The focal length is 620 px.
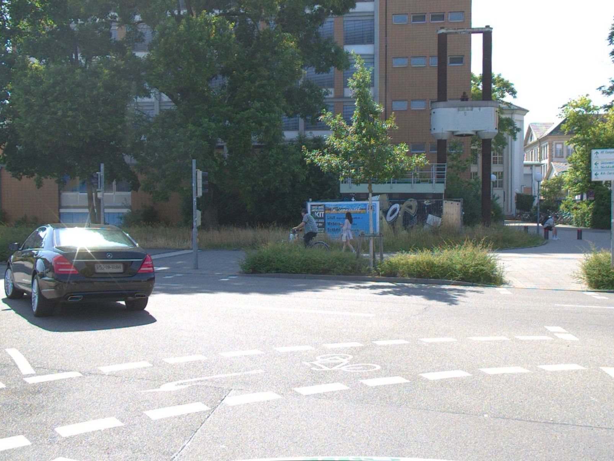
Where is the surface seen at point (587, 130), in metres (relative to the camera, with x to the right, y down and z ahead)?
(22.57, -7.65, 49.46)

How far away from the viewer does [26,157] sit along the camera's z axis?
3268 centimetres

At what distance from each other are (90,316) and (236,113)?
71.2ft

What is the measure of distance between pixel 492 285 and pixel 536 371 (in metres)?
9.65

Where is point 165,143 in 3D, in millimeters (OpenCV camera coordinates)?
(-6561, -3814, 28765)

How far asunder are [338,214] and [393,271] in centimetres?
1061

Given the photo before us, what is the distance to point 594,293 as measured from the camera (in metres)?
14.3

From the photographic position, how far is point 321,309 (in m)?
11.3

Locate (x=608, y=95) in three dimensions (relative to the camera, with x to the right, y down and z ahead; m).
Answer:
(21.47, -9.13, 43.75)

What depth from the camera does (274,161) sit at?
30.4 metres

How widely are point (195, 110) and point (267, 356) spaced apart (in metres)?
24.8

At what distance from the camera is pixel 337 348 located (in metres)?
7.71

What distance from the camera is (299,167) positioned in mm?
30837

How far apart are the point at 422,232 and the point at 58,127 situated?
53.4ft

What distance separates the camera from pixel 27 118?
30888 millimetres

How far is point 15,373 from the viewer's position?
6.45m

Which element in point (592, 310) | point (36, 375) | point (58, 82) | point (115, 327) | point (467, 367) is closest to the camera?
point (36, 375)

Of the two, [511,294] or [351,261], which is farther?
[351,261]

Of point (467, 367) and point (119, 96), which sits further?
point (119, 96)

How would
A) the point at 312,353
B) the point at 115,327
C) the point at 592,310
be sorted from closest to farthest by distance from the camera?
the point at 312,353, the point at 115,327, the point at 592,310

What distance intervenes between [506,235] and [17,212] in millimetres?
37110

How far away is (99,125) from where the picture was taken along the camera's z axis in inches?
1084

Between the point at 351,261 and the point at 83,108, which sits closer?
the point at 351,261
